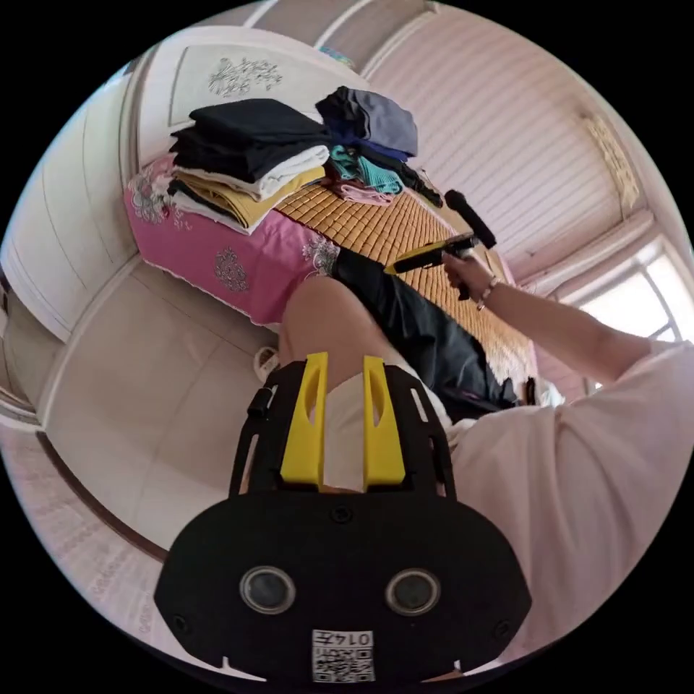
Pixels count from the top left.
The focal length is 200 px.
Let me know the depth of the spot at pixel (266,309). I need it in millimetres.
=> It's roughly 698 millimetres from the lens.
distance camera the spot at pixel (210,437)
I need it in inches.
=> 30.4 inches from the camera.
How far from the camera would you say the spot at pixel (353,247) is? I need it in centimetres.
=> The depth is 61.1 centimetres.
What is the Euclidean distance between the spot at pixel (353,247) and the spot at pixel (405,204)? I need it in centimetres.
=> Somewhere around 78.1 centimetres.
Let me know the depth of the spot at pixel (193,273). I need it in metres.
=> I'd estimate 0.649 metres.
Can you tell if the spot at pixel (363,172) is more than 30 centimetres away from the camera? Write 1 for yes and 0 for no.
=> 1
